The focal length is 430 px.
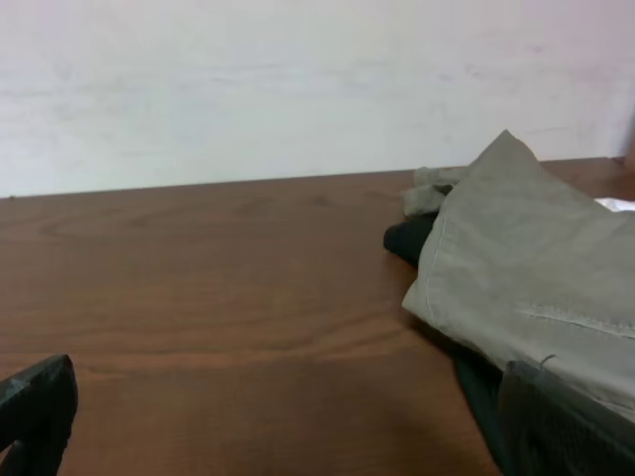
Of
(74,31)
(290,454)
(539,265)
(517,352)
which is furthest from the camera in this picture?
(74,31)

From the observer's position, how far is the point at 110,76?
0.514 meters

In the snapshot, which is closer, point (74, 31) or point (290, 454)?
point (290, 454)

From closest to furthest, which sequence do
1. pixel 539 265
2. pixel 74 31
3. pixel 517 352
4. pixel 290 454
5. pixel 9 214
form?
1. pixel 517 352
2. pixel 290 454
3. pixel 539 265
4. pixel 74 31
5. pixel 9 214

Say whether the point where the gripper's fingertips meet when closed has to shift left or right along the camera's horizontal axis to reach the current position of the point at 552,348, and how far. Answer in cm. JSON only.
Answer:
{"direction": "right", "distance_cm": 12.6}

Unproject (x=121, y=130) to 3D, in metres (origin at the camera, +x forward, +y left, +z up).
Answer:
(0.547, 0.259, 0.142)

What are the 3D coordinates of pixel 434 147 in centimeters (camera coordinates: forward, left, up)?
(62.1, -16.5, 12.9)

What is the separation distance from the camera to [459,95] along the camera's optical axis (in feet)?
1.934

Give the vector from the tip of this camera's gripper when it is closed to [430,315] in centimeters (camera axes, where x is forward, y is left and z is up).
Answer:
(18.9, -8.0, -1.6)

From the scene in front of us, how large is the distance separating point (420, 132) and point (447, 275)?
36.3 cm

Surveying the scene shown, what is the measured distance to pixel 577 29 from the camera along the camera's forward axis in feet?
1.864

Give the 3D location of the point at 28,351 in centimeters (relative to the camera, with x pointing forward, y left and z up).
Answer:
(32.6, 23.1, -9.1)

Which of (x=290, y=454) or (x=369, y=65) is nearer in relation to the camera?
(x=290, y=454)

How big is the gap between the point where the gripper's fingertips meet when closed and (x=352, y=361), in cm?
23.7

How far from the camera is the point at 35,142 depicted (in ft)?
1.765

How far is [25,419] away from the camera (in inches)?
2.94

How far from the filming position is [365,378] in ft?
1.010

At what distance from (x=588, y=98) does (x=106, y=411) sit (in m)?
0.690

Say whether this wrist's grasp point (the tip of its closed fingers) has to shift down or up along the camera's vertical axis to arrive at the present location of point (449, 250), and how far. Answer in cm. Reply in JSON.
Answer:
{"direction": "up", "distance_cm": 2.6}

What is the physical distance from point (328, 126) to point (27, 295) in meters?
0.407

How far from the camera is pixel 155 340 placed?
337mm

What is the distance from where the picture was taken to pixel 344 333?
34.7 centimetres

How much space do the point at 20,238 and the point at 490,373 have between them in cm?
50.4

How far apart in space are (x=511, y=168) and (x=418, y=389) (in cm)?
24.3

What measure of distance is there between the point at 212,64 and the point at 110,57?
0.404 feet

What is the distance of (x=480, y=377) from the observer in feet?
0.968

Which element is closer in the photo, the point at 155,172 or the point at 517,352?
the point at 517,352
